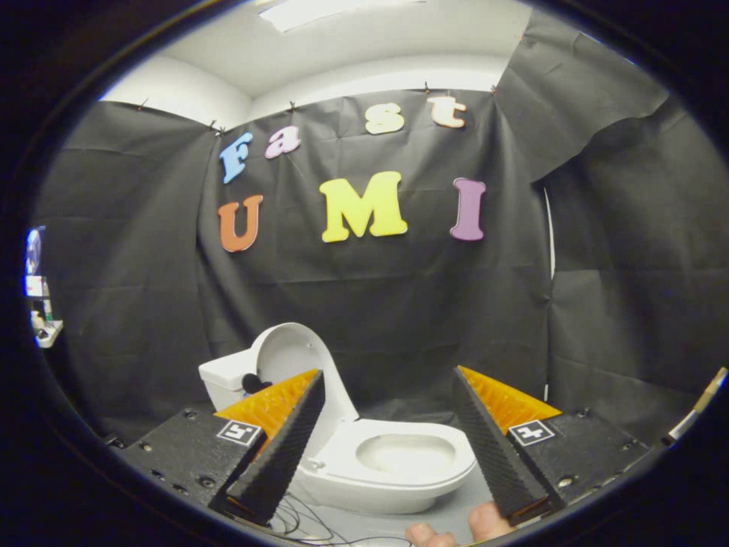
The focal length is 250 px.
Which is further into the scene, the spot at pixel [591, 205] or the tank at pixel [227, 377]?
spot at pixel [591, 205]
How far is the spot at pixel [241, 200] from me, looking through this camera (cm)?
116.5
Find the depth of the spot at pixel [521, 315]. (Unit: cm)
86.9
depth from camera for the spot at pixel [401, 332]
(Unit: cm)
106.6
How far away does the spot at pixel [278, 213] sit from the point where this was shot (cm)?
112.8
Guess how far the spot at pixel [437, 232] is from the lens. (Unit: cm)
98.4
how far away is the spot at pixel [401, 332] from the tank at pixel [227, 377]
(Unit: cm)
81.4
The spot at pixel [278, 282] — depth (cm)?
116.3
